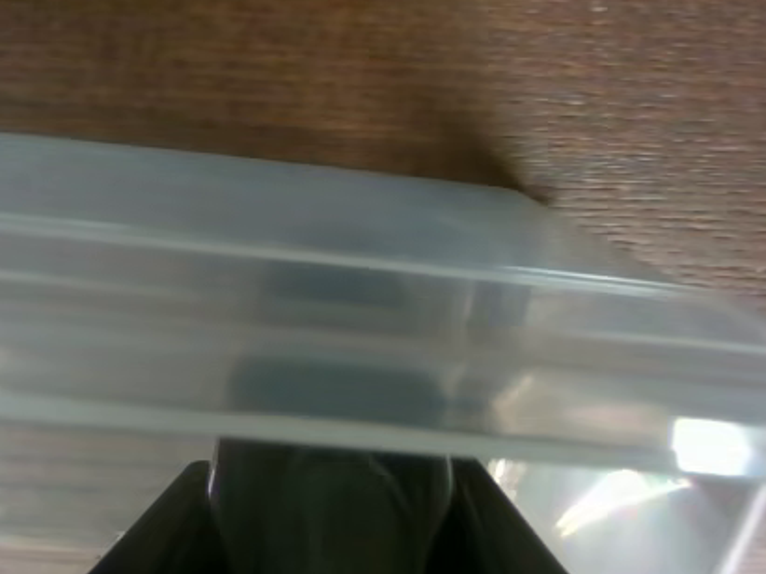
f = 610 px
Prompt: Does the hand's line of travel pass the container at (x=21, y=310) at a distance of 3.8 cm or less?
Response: Nope.

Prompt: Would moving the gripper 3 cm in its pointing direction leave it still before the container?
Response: Yep.

